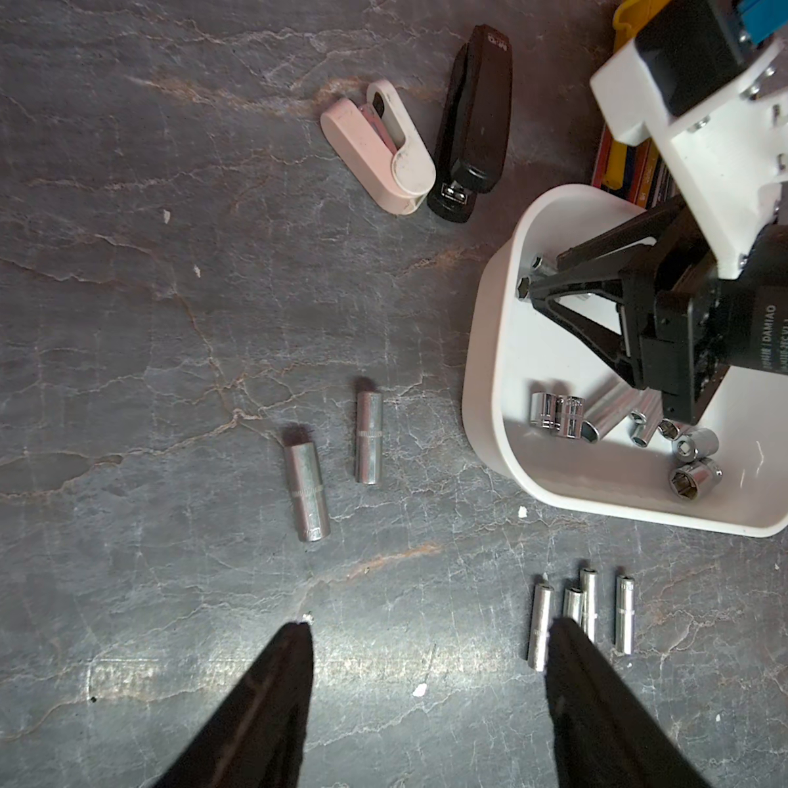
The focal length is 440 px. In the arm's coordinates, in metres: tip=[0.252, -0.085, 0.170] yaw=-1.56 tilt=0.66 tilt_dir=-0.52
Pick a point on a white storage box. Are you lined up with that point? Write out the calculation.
White storage box: pixel (610, 477)
Where the gripper would land if it went straight down: (324, 516)
Error right in the image ≈ 0.200 m
Error up in the image ≈ 0.011 m
Image right, in the arm's axes = (cos(yaw), sin(yaw)) = (cos(-1.56), sin(-1.56)) = (0.011, -1.000)
Image up, in the arm's axes = (-sin(yaw), cos(yaw)) = (1.000, 0.011)
Move = error right × image right + error up × image up = 0.200 × (0.011, -1.000) + 0.011 × (1.000, 0.011) = (0.013, -0.200) m
New position = tip + move = (0.252, -0.085) + (0.013, -0.200) = (0.265, -0.285) m
Distance to move = √(0.013² + (-0.200)²) = 0.200 m
Lined up (within 0.02 m)? 0.200 ≥ 0.02, so no
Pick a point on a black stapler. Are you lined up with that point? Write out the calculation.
Black stapler: pixel (469, 157)
Where the gripper would land if it went straight down: (324, 516)
Error right in the image ≈ 0.071 m
Error up in the image ≈ 0.183 m
Image right, in the arm's axes = (cos(yaw), sin(yaw)) = (cos(-1.56), sin(-1.56)) = (0.011, -1.000)
Image up, in the arm's axes = (-sin(yaw), cos(yaw)) = (1.000, 0.011)
Move = error right × image right + error up × image up = 0.071 × (0.011, -1.000) + 0.183 × (1.000, 0.011) = (0.184, -0.069) m
New position = tip + move = (0.252, -0.085) + (0.184, -0.069) = (0.436, -0.154) m
Distance to move = √(0.184² + (-0.069)²) = 0.197 m
Lined up (within 0.02 m)? 0.197 ≥ 0.02, so no
